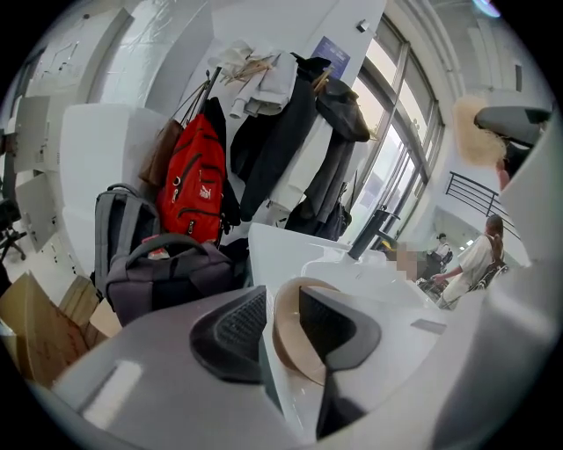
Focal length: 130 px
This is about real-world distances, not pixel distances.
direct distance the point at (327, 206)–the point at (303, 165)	30.3 cm
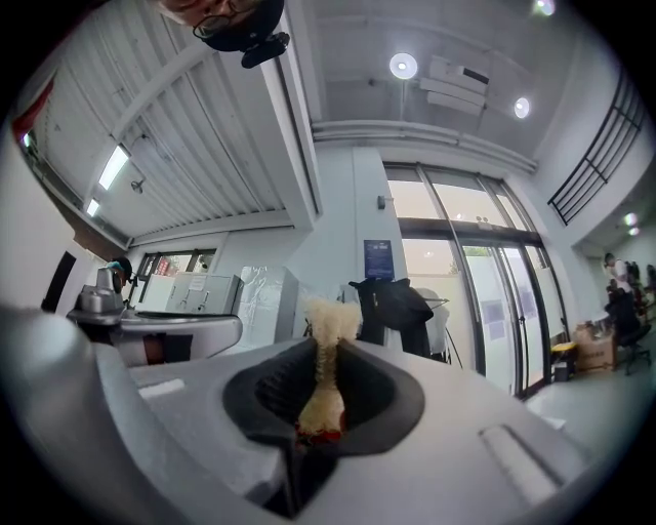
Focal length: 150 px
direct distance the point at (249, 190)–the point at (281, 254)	94.1 cm
